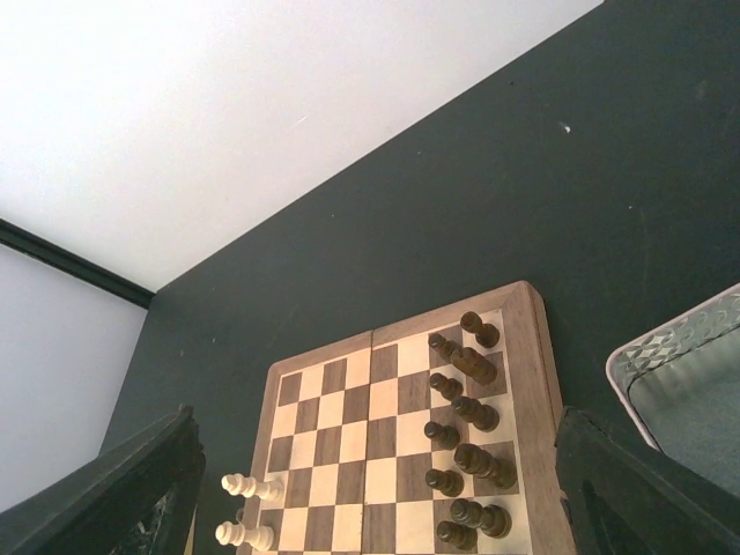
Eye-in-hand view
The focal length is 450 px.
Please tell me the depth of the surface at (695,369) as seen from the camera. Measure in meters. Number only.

0.253

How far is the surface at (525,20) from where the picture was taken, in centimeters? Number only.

49.7

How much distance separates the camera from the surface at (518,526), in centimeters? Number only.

25.3

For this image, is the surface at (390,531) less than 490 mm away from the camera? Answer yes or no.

Yes.

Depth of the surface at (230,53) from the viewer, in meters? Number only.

0.540

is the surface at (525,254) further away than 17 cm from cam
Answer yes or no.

Yes.

